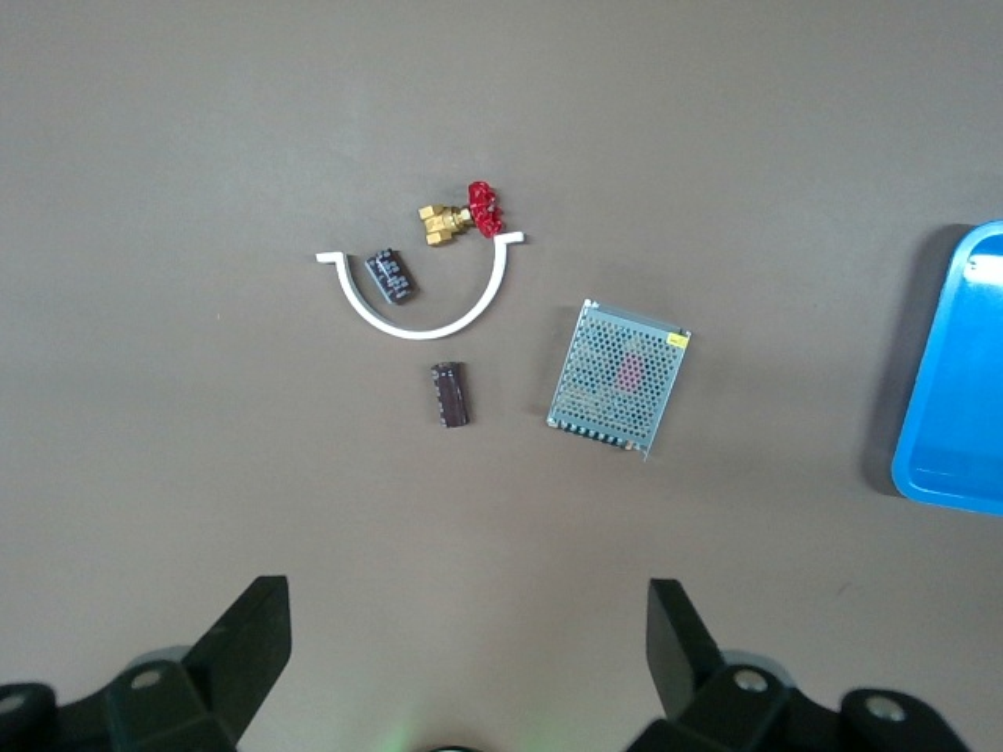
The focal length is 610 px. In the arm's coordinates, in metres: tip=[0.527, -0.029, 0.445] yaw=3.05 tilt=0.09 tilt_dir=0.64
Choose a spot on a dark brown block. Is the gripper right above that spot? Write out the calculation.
Dark brown block: pixel (453, 394)
Where the gripper would land: (527, 377)
Error right in the picture ≈ -0.071 m
Error up in the picture ≈ -0.014 m
Picture right, in the arm's axes = (cos(yaw), sin(yaw)) = (cos(3.05), sin(3.05)) = (-0.996, 0.091)
Picture up, in the arm's axes = (-sin(yaw), cos(yaw)) = (-0.091, -0.996)
Move = error right × picture right + error up × picture up = -0.071 × (-0.996, 0.091) + (-0.014) × (-0.091, -0.996) = (0.072, 0.007) m
Target = tip + move = (0.527, -0.029) + (0.072, 0.007) = (0.599, -0.022) m
Distance to move = √(0.072² + 0.007²) = 0.072 m
Lined up (within 0.02 m)? 0.072 ≥ 0.02, so no
